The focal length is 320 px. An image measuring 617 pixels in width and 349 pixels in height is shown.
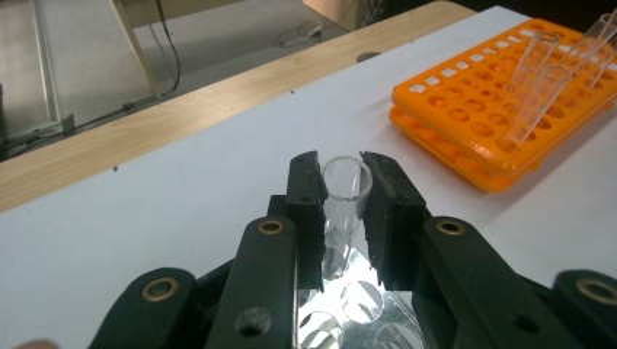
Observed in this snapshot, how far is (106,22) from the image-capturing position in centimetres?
208.6

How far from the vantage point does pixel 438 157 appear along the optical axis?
27.8cm

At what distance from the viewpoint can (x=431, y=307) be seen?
2.87 inches

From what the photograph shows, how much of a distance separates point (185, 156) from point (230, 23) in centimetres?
190.9

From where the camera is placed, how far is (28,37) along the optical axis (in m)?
1.975

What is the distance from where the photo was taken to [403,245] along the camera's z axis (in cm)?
8.1

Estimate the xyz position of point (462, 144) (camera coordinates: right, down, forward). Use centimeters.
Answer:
(12.1, -2.4, 24.8)

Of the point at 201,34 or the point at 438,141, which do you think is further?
the point at 201,34

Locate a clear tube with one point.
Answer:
(345,181)

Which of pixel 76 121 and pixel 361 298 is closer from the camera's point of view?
pixel 361 298

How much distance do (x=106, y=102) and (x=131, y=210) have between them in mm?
1542

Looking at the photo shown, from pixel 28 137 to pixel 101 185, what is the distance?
150.0cm

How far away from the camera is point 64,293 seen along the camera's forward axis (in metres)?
0.218

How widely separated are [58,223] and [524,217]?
1.239 ft

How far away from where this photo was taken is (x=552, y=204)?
0.854 ft

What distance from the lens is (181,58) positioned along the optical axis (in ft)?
5.536

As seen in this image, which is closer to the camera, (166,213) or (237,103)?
(166,213)

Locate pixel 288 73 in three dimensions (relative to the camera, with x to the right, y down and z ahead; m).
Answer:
(-0.026, -0.137, 0.428)
